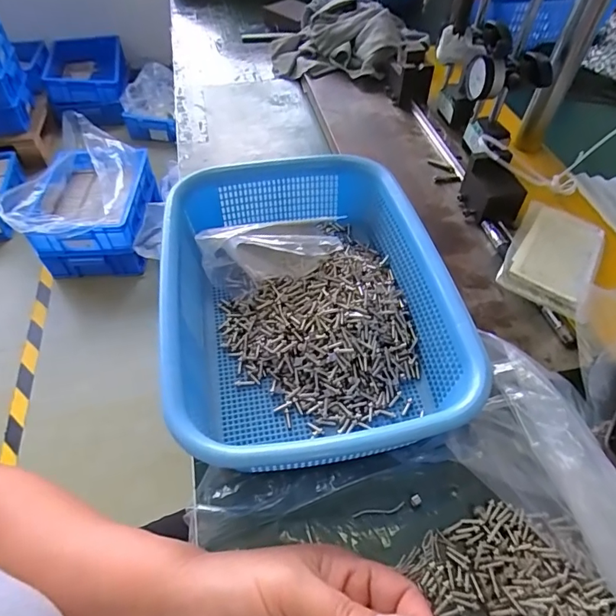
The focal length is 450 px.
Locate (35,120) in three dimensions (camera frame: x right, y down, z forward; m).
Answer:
(-1.327, -0.910, 2.203)

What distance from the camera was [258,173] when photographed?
44.3 centimetres

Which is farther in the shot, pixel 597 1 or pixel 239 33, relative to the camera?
pixel 239 33

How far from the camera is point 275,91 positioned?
68.4cm

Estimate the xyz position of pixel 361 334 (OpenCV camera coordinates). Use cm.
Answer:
(4.2, 2.1, 35.7)

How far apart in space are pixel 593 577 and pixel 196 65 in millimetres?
832

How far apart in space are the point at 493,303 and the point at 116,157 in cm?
151.1

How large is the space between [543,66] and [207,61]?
1.811ft

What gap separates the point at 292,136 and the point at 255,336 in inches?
13.82

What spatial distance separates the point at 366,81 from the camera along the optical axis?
634 millimetres

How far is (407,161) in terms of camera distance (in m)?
0.53

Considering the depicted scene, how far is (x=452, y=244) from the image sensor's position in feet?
1.44

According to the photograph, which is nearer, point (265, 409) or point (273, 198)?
point (265, 409)

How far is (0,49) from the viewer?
2145mm

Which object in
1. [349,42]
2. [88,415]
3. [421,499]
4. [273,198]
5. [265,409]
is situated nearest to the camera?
[421,499]

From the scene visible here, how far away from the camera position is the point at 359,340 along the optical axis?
35.5 centimetres

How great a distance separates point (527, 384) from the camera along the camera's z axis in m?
0.29

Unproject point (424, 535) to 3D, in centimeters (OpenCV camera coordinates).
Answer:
(7.5, 14.6, 29.1)

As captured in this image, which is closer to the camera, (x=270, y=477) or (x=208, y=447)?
(x=208, y=447)

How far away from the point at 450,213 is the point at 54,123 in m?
2.38

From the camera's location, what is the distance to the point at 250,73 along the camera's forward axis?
0.72m

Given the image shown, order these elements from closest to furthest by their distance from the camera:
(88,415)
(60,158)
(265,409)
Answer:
(265,409) → (88,415) → (60,158)

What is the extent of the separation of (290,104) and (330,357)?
457mm
